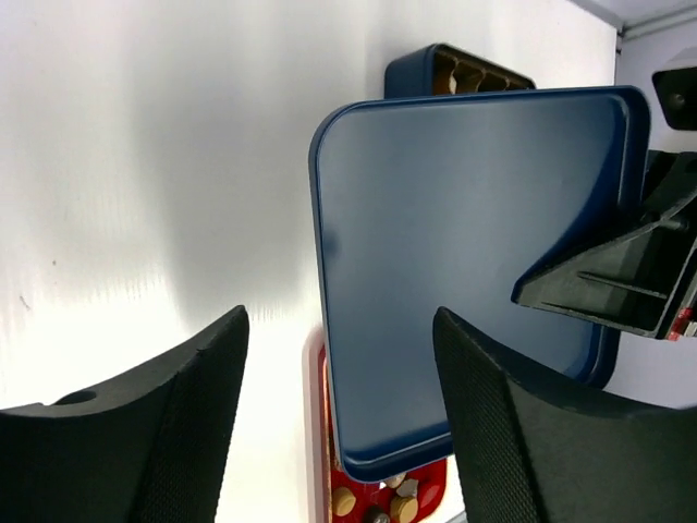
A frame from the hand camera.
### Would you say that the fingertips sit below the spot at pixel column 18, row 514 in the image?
No.

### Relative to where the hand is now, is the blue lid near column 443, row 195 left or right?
Right.

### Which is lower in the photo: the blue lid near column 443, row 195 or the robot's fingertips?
The robot's fingertips.

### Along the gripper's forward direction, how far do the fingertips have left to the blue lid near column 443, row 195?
7.3 cm.

